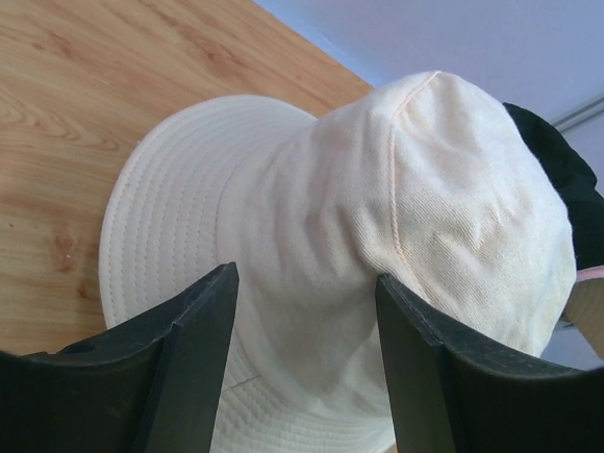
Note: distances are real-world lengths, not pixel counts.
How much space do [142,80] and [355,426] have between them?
342 millimetres

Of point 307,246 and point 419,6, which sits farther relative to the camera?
point 419,6

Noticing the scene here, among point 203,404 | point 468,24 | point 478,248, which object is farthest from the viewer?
point 468,24

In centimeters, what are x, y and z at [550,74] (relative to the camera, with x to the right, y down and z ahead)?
(46.7, -28.6, 74.9)

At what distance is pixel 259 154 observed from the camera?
0.214 metres

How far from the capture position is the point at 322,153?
0.570 feet

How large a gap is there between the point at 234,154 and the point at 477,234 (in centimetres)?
13.1

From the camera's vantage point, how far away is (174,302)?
10.6 centimetres

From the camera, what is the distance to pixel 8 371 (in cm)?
4.2

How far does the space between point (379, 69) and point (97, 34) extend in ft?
1.599

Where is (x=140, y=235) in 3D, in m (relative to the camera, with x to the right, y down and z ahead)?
(-0.079, 0.005, 0.198)

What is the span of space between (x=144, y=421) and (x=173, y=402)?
0.015 m

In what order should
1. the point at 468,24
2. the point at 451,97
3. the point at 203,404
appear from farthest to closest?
the point at 468,24 → the point at 451,97 → the point at 203,404

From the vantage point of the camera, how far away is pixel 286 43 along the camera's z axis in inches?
22.87

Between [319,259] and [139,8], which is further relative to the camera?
[139,8]

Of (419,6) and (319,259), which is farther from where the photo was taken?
(419,6)

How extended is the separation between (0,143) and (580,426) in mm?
340

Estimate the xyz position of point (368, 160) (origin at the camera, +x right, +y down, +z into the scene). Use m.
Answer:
(0.025, -0.025, 0.152)

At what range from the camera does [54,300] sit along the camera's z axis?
0.260 meters

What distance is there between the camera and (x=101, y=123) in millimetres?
334

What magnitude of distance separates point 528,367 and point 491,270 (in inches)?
3.51

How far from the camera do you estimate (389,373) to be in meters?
0.121

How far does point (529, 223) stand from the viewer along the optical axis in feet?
0.509
